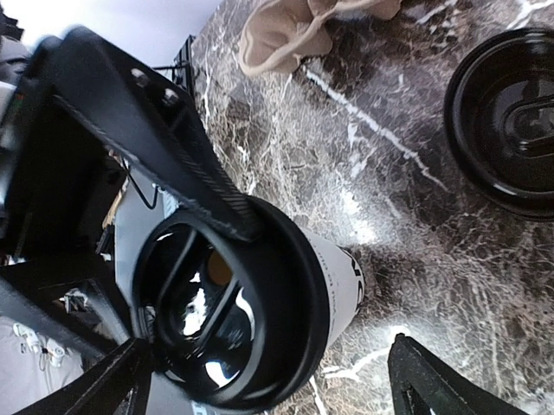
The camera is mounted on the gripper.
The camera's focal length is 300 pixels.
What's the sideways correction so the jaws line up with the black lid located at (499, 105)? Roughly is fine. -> 12 centimeters right, approximately.
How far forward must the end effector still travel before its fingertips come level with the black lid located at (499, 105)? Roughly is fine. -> Around 6 centimeters forward.
